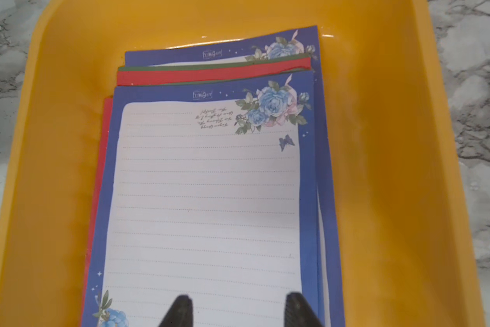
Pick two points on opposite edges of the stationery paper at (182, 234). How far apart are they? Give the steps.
True size ~ 16.3 cm
Edge pixels: (95, 234), (317, 234)
Size in pixels = 317 - 95 = 222 px
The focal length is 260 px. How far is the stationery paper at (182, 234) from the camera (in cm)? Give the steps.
Depth = focal length * true size / size in pixels = 260 * 16.3 / 222 = 19.1 cm
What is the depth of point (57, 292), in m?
0.175
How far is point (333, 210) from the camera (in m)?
0.183
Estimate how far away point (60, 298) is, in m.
0.177
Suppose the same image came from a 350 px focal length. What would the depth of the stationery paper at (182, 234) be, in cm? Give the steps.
Depth = focal length * true size / size in pixels = 350 * 16.3 / 222 = 25.7 cm
